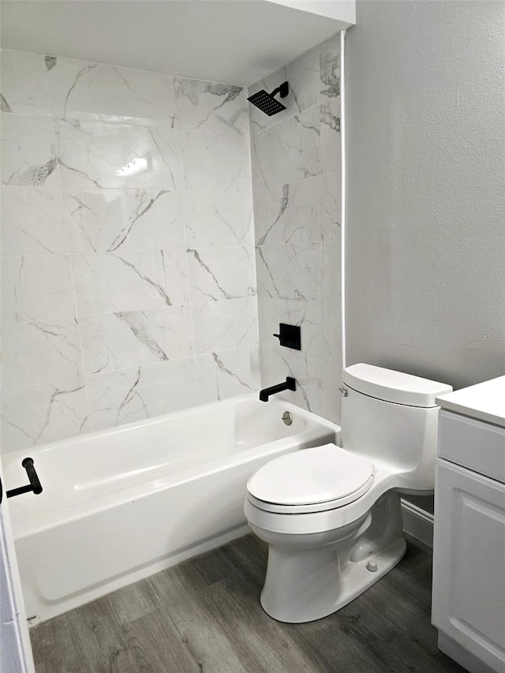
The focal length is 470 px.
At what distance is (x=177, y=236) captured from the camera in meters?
2.52

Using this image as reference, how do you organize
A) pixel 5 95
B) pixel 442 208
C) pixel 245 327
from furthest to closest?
pixel 245 327, pixel 5 95, pixel 442 208

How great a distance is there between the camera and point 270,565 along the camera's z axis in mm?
1690

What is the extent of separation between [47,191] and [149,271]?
60cm

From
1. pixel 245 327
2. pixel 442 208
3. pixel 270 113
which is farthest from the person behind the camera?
pixel 245 327

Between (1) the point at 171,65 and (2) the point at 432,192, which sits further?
(1) the point at 171,65

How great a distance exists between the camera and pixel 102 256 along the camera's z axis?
233cm

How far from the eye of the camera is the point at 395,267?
194cm

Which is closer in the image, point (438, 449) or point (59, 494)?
point (438, 449)

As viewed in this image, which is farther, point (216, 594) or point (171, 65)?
point (171, 65)

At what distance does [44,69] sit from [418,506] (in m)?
2.52

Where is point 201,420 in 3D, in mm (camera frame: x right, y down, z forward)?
(-284, 467, 2623)

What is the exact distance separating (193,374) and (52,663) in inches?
57.7

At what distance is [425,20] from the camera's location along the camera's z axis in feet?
5.49

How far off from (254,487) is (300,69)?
6.31ft

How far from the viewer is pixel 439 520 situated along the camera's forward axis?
1333 millimetres

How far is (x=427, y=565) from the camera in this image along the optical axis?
1855 millimetres

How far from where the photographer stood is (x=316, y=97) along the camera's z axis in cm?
220

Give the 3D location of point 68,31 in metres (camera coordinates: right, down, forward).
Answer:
(-0.74, -1.22, 1.88)

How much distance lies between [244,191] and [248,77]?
0.58 metres

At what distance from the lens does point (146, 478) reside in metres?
2.41

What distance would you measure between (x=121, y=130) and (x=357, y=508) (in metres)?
2.00

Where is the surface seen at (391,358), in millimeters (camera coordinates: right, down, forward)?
(601, 95, 2025)
